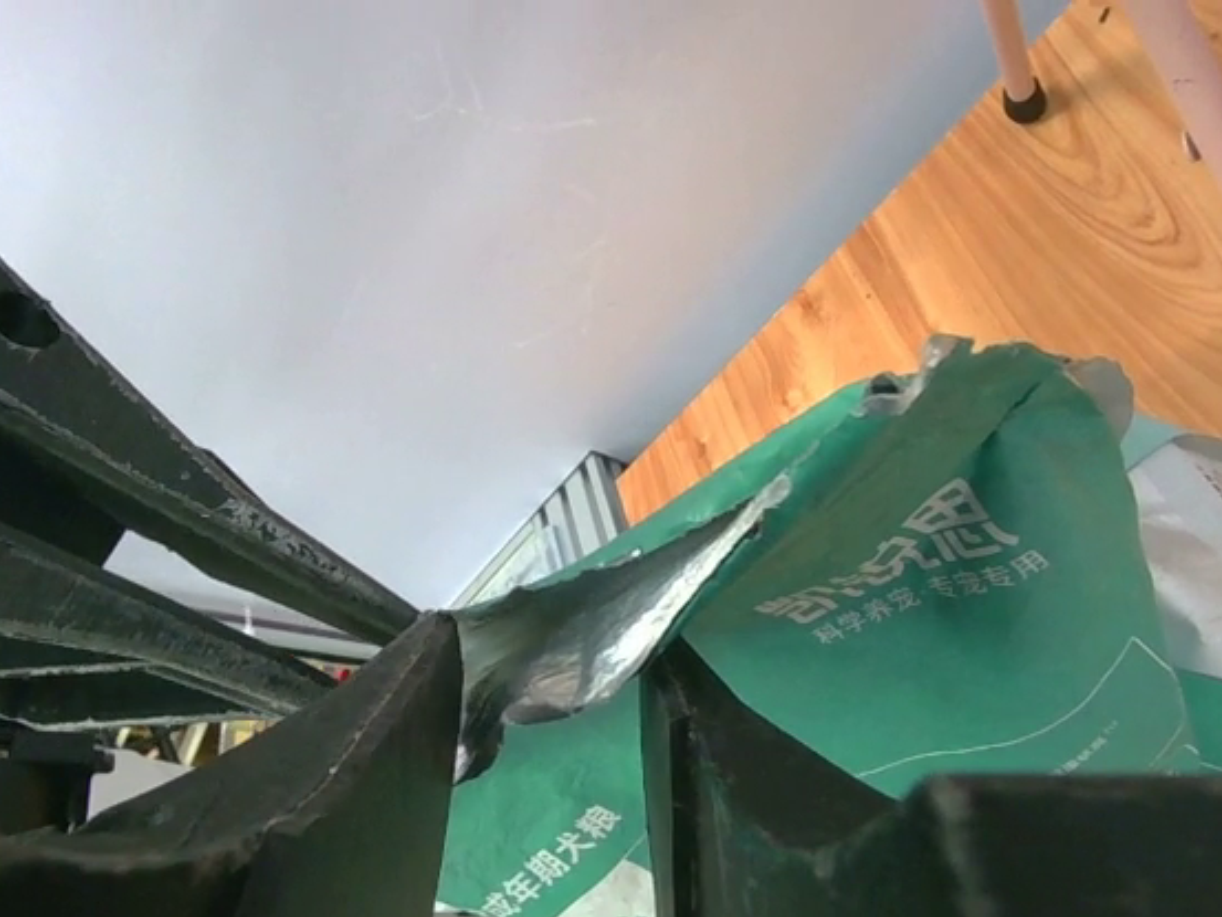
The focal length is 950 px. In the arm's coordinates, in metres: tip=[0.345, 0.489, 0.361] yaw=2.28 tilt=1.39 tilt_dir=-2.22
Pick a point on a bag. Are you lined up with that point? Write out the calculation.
Bag: at (940, 575)
Going straight down, the gripper lands at: (547, 639)
Error right in the picture ≈ 0.043 m
Error up in the picture ≈ 0.008 m
Picture right, in the arm's axes = (cos(yaw), sin(yaw)) = (cos(2.28), sin(2.28)) = (-0.651, 0.759)
Picture up, in the arm's axes = (-sin(yaw), cos(yaw)) = (-0.759, -0.651)
Move = error right × picture right + error up × picture up = 0.043 × (-0.651, 0.759) + 0.008 × (-0.759, -0.651) = (-0.034, 0.027) m
Target = tip + move = (0.345, 0.489) + (-0.034, 0.027) = (0.311, 0.516) m
Distance to move = √((-0.034)² + 0.027²) = 0.043 m
Lined up (within 0.02 m)? 0.043 ≥ 0.02, so no
